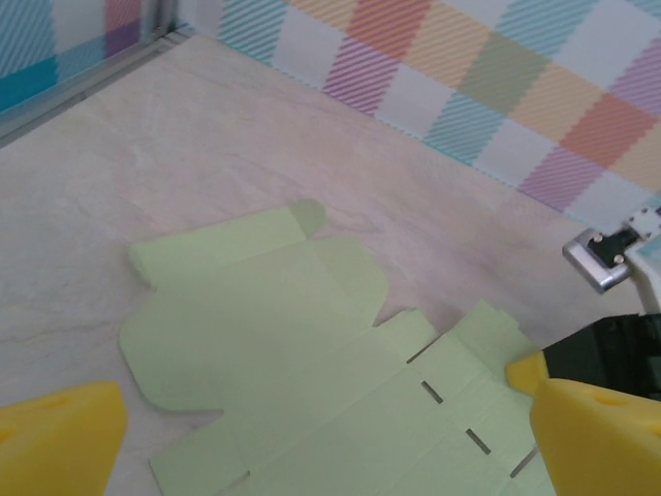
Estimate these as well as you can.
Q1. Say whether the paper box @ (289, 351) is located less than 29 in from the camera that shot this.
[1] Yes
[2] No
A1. 1

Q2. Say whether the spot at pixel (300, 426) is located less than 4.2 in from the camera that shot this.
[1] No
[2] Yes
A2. 1

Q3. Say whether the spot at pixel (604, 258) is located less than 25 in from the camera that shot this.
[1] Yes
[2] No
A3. 1

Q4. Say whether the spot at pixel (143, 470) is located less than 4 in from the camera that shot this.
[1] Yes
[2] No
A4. 2

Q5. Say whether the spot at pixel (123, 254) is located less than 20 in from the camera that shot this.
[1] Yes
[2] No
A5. 1

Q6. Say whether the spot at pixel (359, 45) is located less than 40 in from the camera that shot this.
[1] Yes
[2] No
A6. 1

